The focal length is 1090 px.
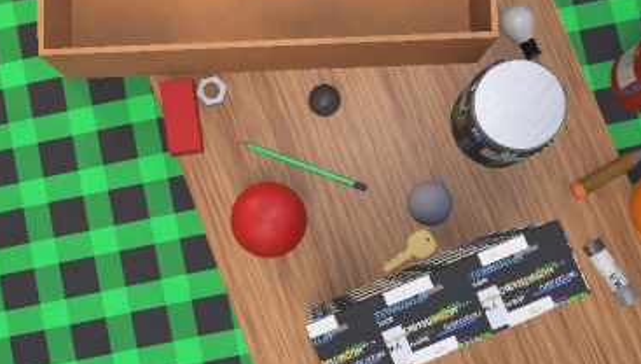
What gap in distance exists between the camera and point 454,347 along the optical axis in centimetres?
76.3

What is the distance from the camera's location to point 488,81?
3.085 ft

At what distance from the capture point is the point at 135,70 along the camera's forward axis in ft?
3.389

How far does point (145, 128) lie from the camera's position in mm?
1058

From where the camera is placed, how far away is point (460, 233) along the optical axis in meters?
1.053

